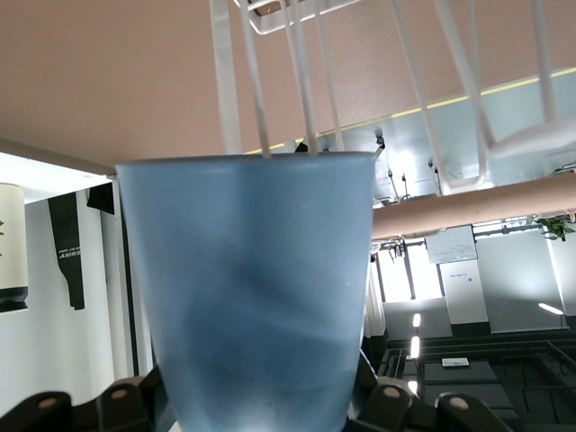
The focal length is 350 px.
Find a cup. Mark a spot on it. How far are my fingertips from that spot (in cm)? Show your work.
Where the fingertips would meet: pixel (268, 351), depth ≈ 16.4 cm
Cup: pixel (250, 245), depth ≈ 8.4 cm
Forward = object depth − fingertip depth = 8.4 − 16.4 = -8.0 cm
Right of the fingertips ≈ 0.1 cm
Down from the fingertips ≈ -5.6 cm
Distance = √(forward² + right² + down²) = √((-8.0)² + 0.1² + (-5.6)²) = 9.8 cm
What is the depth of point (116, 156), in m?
0.470
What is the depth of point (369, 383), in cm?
11.7
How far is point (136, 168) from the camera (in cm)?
8.3
